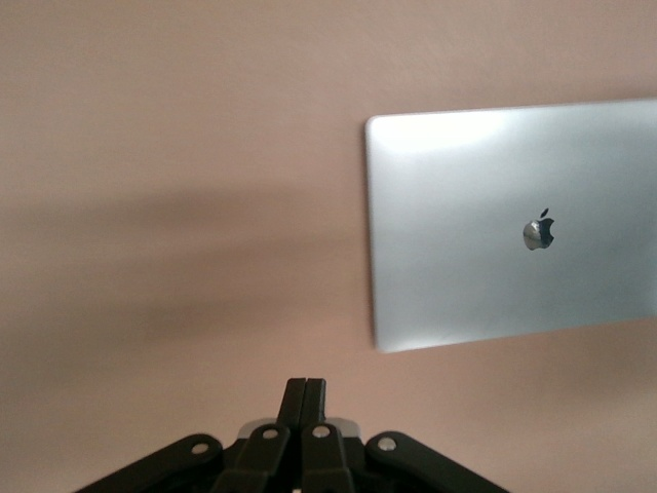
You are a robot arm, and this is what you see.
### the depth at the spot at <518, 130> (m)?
roughly 0.332 m

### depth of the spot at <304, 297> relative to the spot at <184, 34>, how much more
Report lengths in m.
roughly 0.072 m

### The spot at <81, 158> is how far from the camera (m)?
roughly 0.298 m

